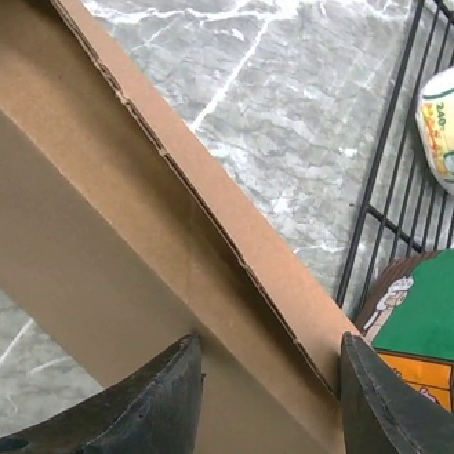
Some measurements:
Query: Determine if the green packet at pixel x=445, y=318 sits right or left of the box at pixel x=15, y=122 in the picture.
Result: right
Query: which direction in depth does the green packet at pixel x=445, y=318 travel to get to the box at pixel x=15, y=122: farther from the camera or closer to it?
Result: closer
Query: From what you can see on screen, is the box at pixel x=15, y=122 up or down from the green packet at pixel x=445, y=318?
Result: up
